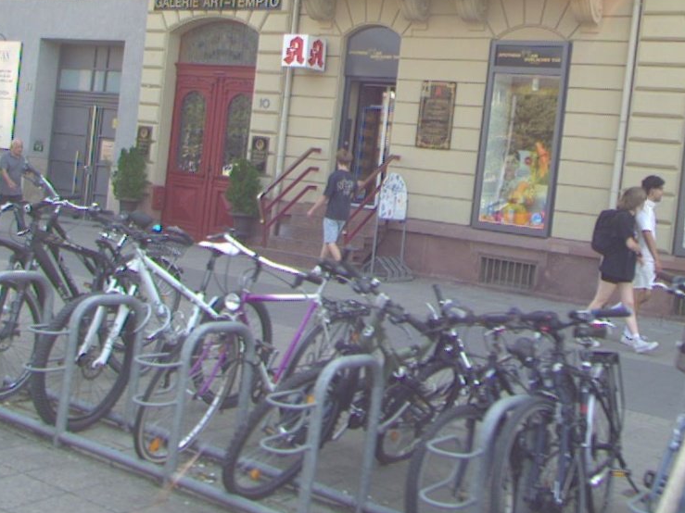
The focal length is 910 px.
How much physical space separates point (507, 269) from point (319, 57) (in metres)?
4.56

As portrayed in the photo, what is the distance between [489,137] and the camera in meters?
13.6

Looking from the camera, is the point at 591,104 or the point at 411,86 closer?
the point at 591,104

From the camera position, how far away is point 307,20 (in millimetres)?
15331

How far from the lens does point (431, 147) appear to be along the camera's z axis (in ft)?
46.3

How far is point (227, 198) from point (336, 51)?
301 centimetres

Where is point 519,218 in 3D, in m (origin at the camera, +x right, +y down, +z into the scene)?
(2.67, -0.55, 13.62)

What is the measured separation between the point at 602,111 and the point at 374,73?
3.94 metres

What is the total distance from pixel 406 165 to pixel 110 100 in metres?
7.52

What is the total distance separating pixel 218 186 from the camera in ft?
54.9

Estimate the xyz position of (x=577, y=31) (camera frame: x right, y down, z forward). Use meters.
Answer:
(3.36, -3.09, 12.78)

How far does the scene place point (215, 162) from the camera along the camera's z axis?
1680cm

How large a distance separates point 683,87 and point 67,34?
41.0ft

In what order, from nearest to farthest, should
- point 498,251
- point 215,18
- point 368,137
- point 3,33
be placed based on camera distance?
point 498,251 → point 215,18 → point 368,137 → point 3,33

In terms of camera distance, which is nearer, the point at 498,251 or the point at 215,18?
the point at 498,251

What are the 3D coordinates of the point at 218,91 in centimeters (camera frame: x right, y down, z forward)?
(-226, -291, 1673)

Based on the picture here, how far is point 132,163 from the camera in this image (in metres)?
16.9

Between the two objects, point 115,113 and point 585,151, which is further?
point 115,113

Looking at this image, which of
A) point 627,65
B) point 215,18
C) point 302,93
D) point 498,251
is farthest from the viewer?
point 215,18

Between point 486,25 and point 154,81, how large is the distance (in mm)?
6720

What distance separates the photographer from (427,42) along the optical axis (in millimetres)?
14130

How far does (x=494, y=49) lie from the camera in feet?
44.1

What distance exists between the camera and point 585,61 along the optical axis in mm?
12732
